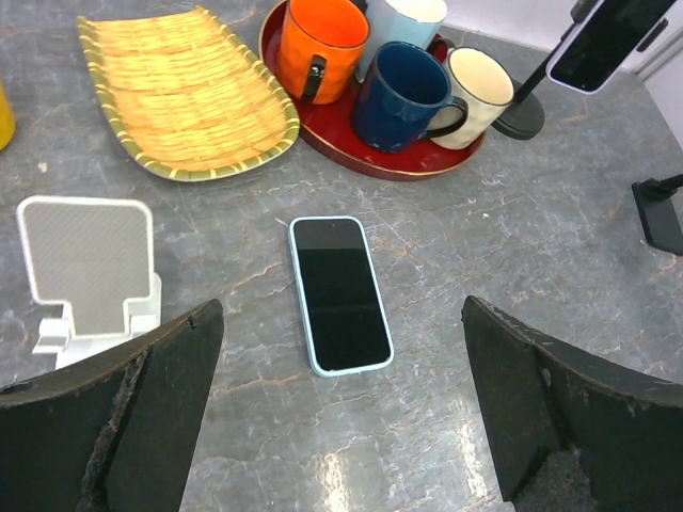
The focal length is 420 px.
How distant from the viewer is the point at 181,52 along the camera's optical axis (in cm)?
43.0

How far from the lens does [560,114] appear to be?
25.98 inches

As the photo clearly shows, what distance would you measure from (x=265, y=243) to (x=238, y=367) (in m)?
0.115

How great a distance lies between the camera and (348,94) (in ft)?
1.651

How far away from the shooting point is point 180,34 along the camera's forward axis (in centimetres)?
43.4

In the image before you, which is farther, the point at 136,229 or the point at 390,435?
the point at 390,435

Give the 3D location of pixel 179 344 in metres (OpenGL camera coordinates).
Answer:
(-0.045, -0.023, -0.113)

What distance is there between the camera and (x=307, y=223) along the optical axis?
40.1cm

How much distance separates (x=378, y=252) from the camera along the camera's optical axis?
1.405 feet

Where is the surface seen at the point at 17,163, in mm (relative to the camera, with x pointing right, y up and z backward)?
(-274, 78, -344)

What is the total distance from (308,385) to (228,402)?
65mm

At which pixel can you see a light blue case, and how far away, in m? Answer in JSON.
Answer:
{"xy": [339, 293], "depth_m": 0.380}

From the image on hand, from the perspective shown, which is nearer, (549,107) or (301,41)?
(301,41)

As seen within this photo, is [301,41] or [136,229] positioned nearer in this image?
[136,229]

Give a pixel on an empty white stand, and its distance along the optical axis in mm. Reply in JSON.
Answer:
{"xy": [85, 267], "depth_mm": 242}

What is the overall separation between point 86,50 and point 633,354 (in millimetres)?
656

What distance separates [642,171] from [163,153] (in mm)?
711

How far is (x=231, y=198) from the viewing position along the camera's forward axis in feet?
1.303

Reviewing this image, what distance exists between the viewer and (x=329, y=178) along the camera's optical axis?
0.448 meters
